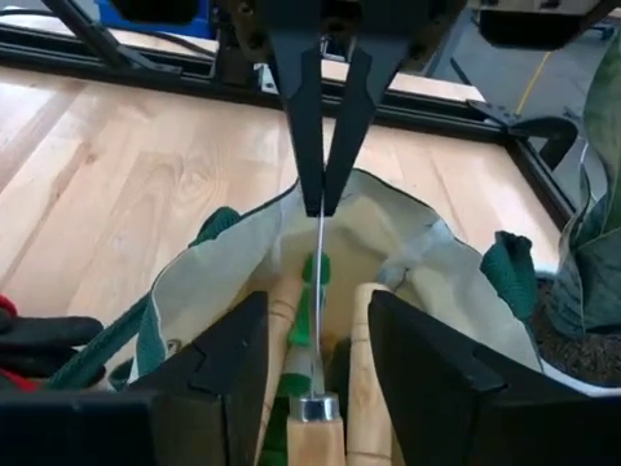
<question>Quick one: depth of the surface at (377, 101)? Measure in centimeters.</question>
<answer>14.0 cm</answer>
<question>depth of the surface at (590, 312)
Measure in centimeters.</question>
<answer>23.3 cm</answer>
<question>Looking at this photo, what's the depth of the surface at (282, 128)? Measure in centimeters.</question>
<answer>50.1 cm</answer>
<question>How far is the surface at (339, 165) from me, looking through this camera? Measure in centimeters.</question>
<answer>14.0 cm</answer>
<question>How much distance lies between the surface at (427, 180) and the surface at (377, 101), point to point? Measure in centimeters.</question>
<answer>36.3 cm</answer>
<question>the surface at (427, 180) or the surface at (87, 224) nearer to camera</question>
<answer>the surface at (87, 224)</answer>
